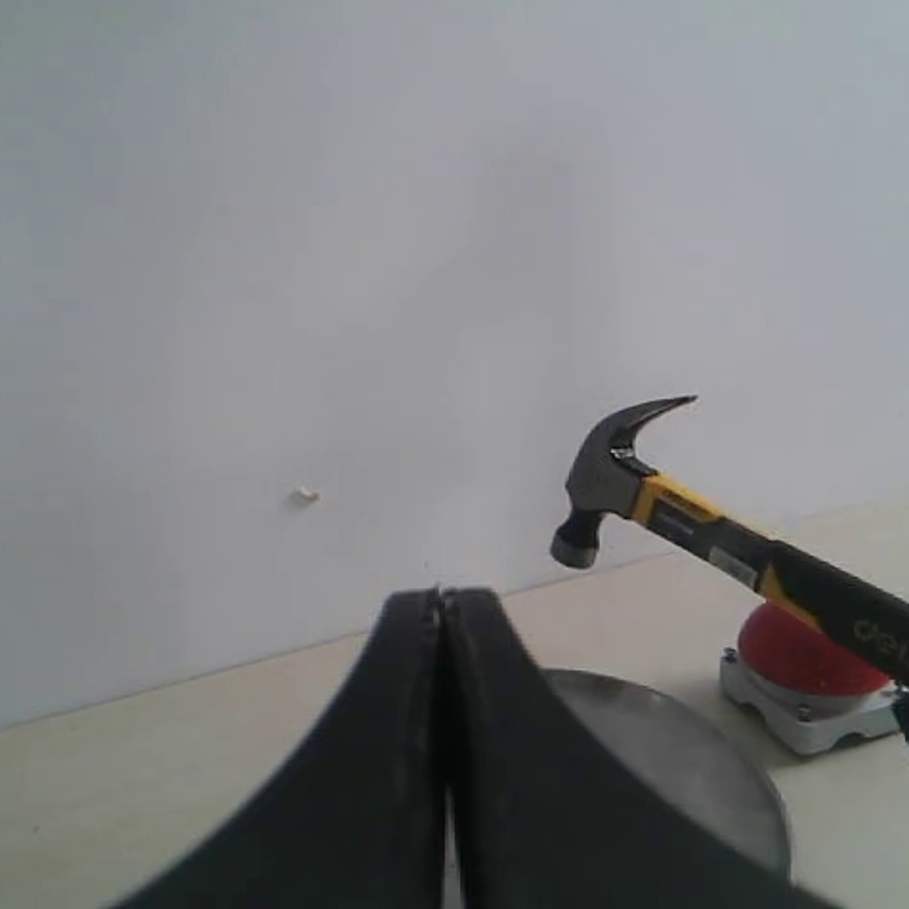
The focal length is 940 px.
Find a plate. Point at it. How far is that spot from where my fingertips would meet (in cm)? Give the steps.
Where the fingertips would meet: at (439, 658), depth ~ 12.0 cm
Plate: at (688, 766), depth ~ 55.0 cm
Forward = object depth - fingertip depth = 55.0 - 12.0 = 43.0 cm
Right of the fingertips ~ 15.1 cm
Down from the fingertips ~ 17.6 cm
Straight-line distance = sqrt(forward**2 + right**2 + down**2) = sqrt(43.0**2 + 15.1**2 + 17.6**2) = 48.9 cm
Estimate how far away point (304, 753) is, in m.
0.08
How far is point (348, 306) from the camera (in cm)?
64.5
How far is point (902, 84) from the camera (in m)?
0.74
